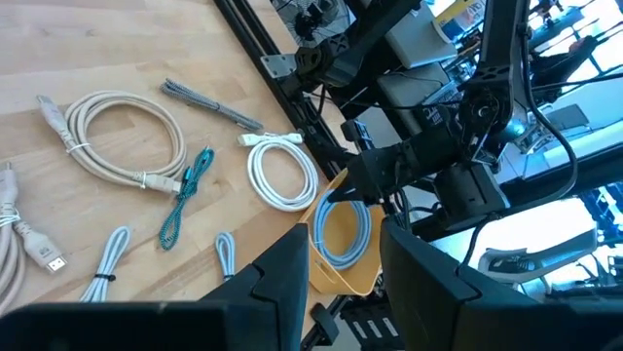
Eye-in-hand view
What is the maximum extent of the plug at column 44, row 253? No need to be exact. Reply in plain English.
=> 6 centimetres, roughly.
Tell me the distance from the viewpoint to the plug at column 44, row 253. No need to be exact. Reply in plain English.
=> Close to 29 centimetres.
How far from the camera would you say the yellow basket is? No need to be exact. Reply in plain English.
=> 50 centimetres.
